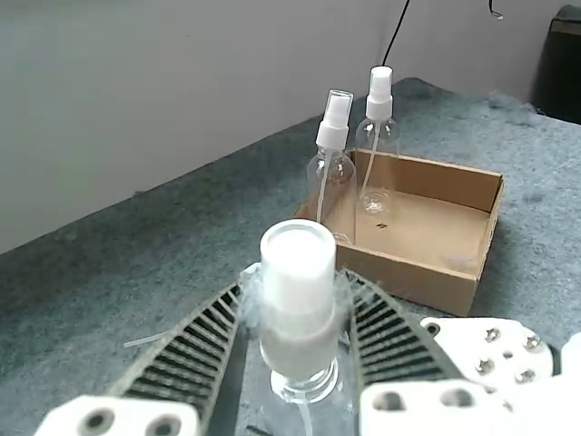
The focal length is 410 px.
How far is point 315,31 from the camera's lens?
21.60 inches

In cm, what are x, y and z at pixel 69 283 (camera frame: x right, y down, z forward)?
(-20.4, 6.0, 37.8)

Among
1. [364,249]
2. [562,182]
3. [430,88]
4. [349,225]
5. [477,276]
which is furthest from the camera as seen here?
[430,88]

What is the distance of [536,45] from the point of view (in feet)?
3.19

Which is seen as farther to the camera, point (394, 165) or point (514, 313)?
point (394, 165)

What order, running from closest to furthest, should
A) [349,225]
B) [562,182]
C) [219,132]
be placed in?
1. [349,225]
2. [562,182]
3. [219,132]

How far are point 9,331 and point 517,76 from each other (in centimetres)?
109.3

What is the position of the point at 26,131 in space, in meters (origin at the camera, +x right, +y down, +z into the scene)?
(-0.251, -0.082, 0.390)

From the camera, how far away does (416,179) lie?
43.2 centimetres

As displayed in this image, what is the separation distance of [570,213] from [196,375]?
43.5 cm

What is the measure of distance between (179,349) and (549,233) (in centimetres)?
39.5

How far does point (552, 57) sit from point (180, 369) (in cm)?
123.3

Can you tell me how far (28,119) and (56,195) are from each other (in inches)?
3.27

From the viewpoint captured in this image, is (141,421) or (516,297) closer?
(141,421)

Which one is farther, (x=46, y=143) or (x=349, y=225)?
(x=46, y=143)

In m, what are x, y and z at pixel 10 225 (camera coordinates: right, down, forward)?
(-0.284, 0.008, 0.416)

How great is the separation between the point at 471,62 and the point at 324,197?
662 millimetres

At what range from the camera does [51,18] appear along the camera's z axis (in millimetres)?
363

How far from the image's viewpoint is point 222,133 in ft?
1.74

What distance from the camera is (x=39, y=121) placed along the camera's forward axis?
39.3cm

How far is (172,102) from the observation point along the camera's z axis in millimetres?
468

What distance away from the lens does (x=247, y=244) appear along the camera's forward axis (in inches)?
15.85

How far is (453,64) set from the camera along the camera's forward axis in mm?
787
